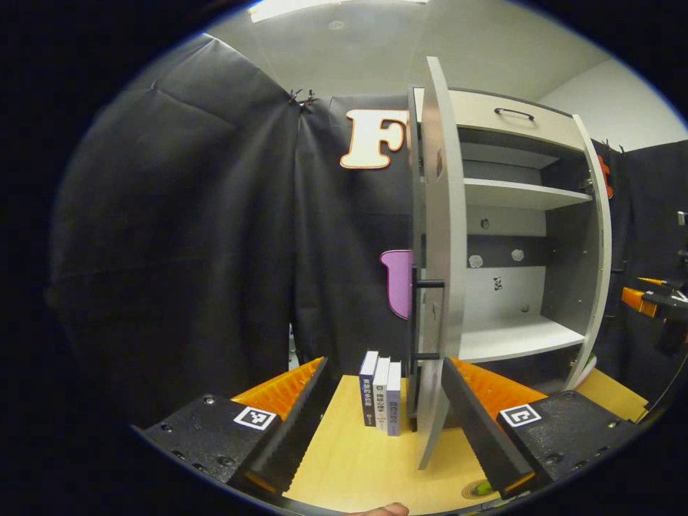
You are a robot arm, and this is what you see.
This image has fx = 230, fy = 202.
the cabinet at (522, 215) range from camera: 23.2 inches.
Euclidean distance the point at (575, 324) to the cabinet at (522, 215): 17.9 inches.
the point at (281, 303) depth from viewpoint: 28.7 inches.
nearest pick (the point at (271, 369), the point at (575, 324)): The point at (575, 324).
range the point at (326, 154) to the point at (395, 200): 13.5 inches.
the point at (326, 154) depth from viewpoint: 31.7 inches.
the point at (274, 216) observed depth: 27.7 inches.
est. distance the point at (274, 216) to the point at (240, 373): 21.3 inches.
